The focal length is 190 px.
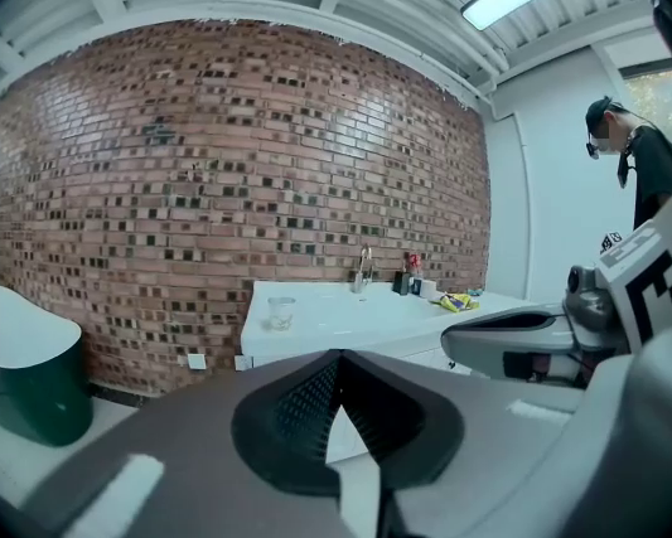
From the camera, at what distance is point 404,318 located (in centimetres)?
70.3

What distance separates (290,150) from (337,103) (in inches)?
16.75

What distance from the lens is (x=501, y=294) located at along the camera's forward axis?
1366 millimetres

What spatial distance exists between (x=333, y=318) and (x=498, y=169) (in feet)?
6.539

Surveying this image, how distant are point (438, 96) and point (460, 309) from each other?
5.507 feet

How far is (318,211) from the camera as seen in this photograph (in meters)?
0.914

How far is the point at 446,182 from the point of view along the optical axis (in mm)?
1192

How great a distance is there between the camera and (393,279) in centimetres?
112.2

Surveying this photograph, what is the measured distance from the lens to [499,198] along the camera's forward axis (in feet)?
4.408

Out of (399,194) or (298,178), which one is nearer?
(298,178)

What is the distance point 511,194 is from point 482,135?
682 mm

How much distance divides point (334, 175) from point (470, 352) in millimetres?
973

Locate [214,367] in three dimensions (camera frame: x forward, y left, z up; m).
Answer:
(0.843, 0.625, -0.519)

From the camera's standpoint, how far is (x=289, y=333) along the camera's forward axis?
474 millimetres

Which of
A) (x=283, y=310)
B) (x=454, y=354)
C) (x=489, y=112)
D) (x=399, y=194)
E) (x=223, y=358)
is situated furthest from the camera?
(x=489, y=112)

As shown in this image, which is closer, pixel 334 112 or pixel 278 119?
pixel 278 119

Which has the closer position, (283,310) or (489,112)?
(283,310)

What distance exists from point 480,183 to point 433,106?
0.786 metres

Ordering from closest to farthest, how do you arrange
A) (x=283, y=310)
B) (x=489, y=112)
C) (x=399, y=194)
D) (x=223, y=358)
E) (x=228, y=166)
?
(x=283, y=310) < (x=228, y=166) < (x=223, y=358) < (x=399, y=194) < (x=489, y=112)

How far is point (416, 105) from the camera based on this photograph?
1.039 metres

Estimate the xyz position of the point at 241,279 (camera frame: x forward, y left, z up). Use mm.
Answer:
(837, 440, -51)

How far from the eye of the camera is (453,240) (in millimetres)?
1269

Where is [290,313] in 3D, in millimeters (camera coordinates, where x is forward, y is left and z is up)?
(493, 120, -118)
